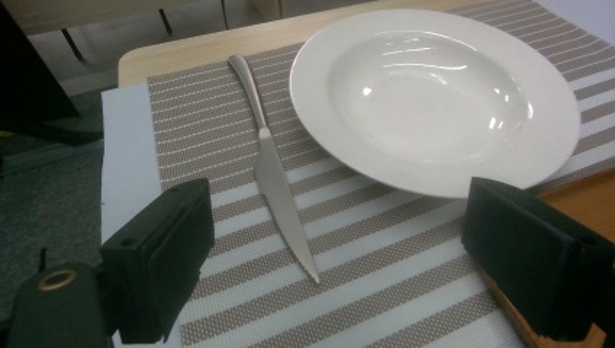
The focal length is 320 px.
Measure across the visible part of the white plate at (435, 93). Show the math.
Actual size ≈ 20.5 cm
Edge pixels: (290, 72), (579, 134)
Size in pixels = √((579 − 290)² + (134 − 72)²) = 296 px
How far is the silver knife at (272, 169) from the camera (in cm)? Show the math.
Actual size ≈ 2.0 cm
Edge pixels: (256, 175), (282, 166)
Size in pixels = √((282 − 256)² + (175 − 166)²) = 28 px
Distance from the camera = focal length × actual size / size in pixels = 320 × 2.0 / 28 = 22.9 cm
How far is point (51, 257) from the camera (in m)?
0.870
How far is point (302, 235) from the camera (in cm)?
20.2
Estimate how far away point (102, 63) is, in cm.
134.4
